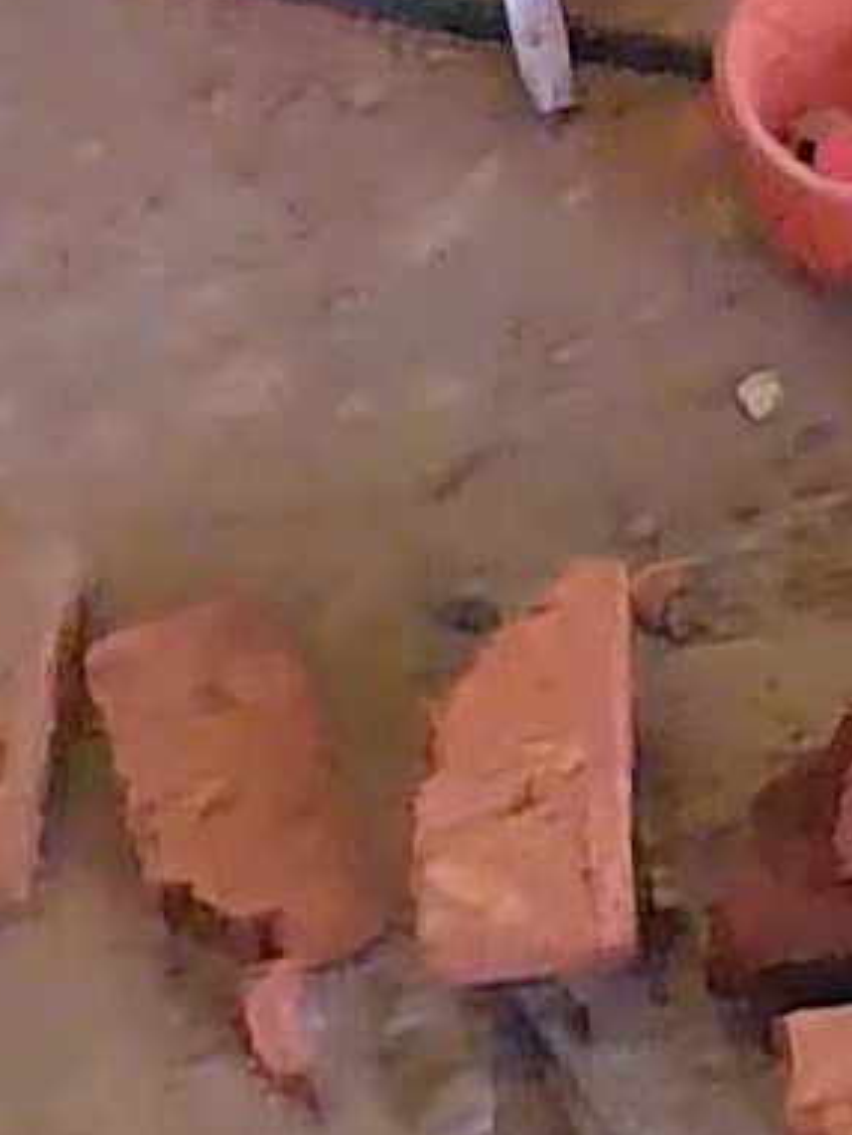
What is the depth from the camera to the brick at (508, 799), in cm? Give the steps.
Opposite edges: (562, 571), (567, 976)
Real span across the view: about 19.1 cm
Apparent span = sqrt((567 - 562)^2 + (976 - 571)^2) = 405 px
Focal length: about 1940 px
Depth = focal length * real span / apparent span = 1940 * 19.1 / 405 = 91.5 cm
